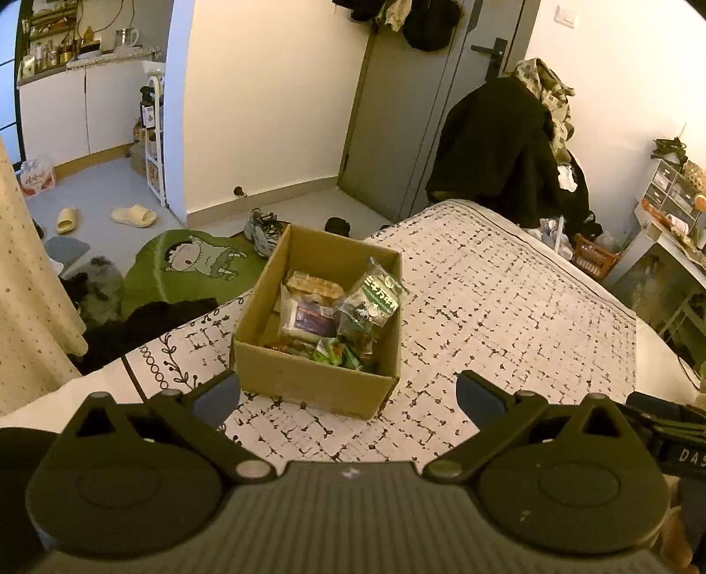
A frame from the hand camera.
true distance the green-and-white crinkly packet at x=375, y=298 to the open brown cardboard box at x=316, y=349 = 0.082 m.
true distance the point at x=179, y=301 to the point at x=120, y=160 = 1.533 m.
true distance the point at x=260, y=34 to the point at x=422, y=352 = 1.312 m.
